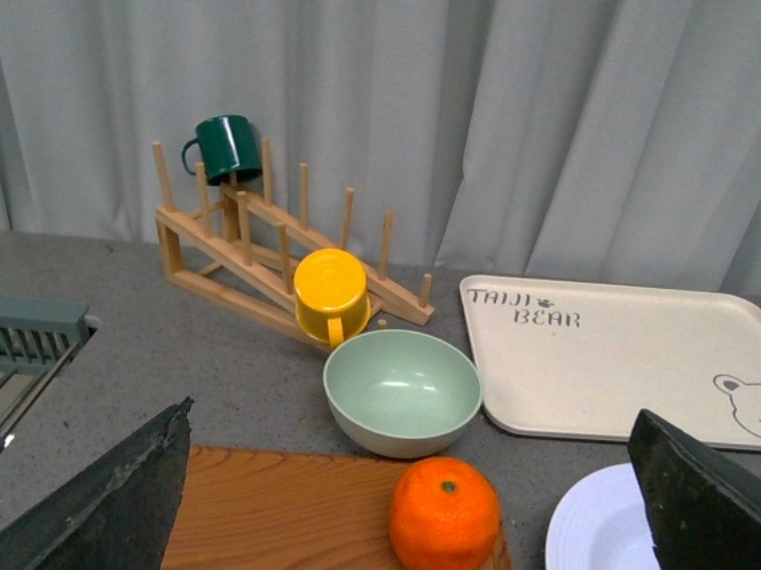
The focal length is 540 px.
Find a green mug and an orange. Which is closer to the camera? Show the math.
Green mug: at (225, 137), depth ≈ 64.7 cm
Orange: at (444, 507), depth ≈ 33.2 cm
Compare the depths: 33.2 < 64.7
Answer: orange
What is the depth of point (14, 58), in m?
0.62
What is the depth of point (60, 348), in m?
0.62
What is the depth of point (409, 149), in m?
0.65
